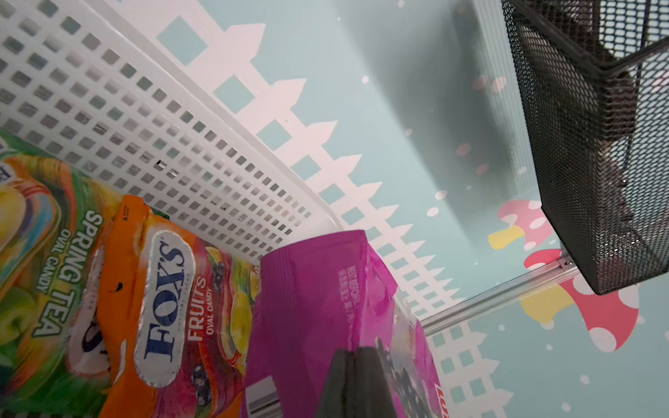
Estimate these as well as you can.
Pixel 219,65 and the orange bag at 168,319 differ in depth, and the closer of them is the orange bag at 168,319.
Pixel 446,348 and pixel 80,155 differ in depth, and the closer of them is pixel 80,155.
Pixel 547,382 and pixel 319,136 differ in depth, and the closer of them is pixel 319,136.
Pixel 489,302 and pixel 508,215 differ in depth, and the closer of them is pixel 508,215.
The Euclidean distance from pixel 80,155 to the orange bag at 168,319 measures 12.3 centimetres.
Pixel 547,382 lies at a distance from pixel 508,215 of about 36.4 centimetres.
